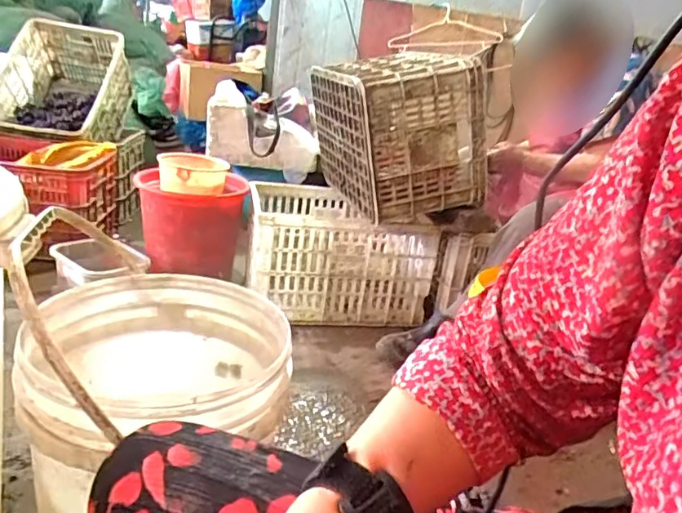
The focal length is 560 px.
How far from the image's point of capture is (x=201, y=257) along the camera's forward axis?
1776mm

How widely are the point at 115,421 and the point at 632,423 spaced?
434 mm

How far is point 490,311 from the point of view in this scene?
0.325 m

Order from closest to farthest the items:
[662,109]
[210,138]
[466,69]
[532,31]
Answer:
[662,109], [466,69], [532,31], [210,138]

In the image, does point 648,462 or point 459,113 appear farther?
point 459,113

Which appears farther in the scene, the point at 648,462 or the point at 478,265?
the point at 478,265

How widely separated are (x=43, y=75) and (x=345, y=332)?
6.108 feet

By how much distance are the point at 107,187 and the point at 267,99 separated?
646 mm

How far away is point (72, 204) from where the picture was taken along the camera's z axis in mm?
1825

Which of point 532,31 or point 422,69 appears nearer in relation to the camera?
point 422,69

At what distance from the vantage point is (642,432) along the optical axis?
0.249 meters

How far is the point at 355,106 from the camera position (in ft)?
4.207

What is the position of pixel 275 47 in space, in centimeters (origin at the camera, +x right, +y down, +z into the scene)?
(-23.8, -75.6, 204.1)

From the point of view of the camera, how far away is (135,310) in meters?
0.792

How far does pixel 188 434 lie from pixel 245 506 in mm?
85

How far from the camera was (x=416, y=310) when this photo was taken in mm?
1620

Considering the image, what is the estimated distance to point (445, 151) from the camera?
4.372 ft

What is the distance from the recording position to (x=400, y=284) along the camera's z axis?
1589 mm

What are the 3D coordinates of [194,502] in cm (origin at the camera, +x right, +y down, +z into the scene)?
(-10.3, 17.3, 39.7)

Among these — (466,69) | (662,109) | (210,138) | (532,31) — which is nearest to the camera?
(662,109)

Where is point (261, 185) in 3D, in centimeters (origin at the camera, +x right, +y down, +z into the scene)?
(-24.8, -22.2, 175.4)

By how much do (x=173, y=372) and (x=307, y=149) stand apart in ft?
4.657

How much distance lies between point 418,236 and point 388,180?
268mm
